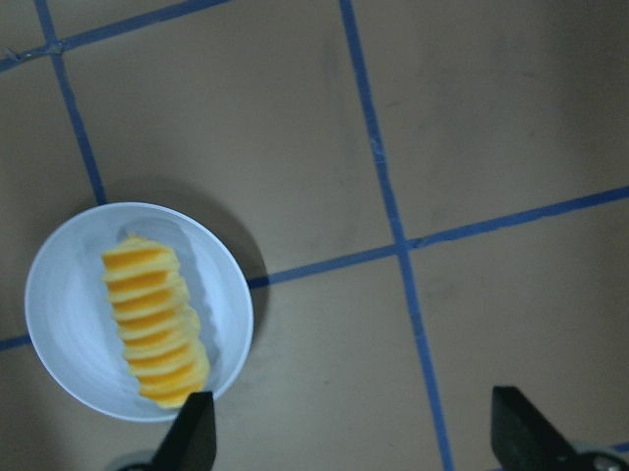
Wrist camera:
Depth reading at the surface at (146, 32)?
[A] 0.375 metres [B] 0.559 metres
A
the depth at the surface at (550, 144)?
[A] 0.091 metres [B] 0.766 metres [C] 0.377 metres [D] 0.186 metres
C
How distant is the surface at (79, 383) from the surface at (53, 154)?
[A] 0.206 metres [B] 0.096 metres
A
Is the surface at (321, 146) more than 0.2 metres from where the picture was taken?
[A] Yes [B] No
A
For this image, determine the depth of the surface at (53, 154).
[A] 0.204 metres [B] 0.397 metres
B
In three-dimensional space, how far apart are the surface at (119, 125) and the surface at (146, 32)?
[A] 0.041 metres [B] 0.079 metres
B
